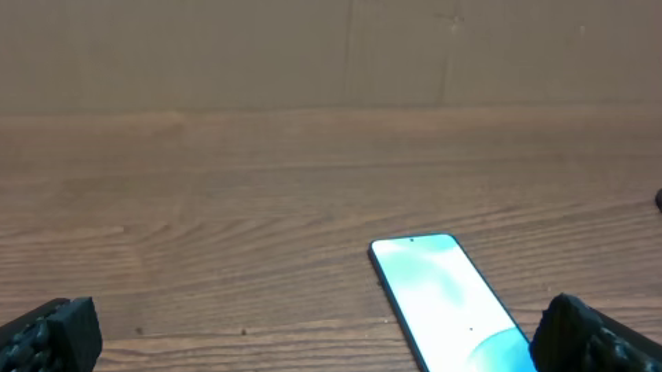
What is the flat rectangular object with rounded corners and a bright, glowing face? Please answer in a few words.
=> A smartphone
is the brown cardboard wall near (300, 13) further away than 100 centimetres from cam
Write 1 for yes and 0 for no.
=> 0
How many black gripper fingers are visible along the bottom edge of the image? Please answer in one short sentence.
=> There are two black gripper fingers visible.
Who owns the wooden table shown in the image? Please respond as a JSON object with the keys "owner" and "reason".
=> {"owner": null, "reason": "The owner of the table cannot be determined from the photo."}
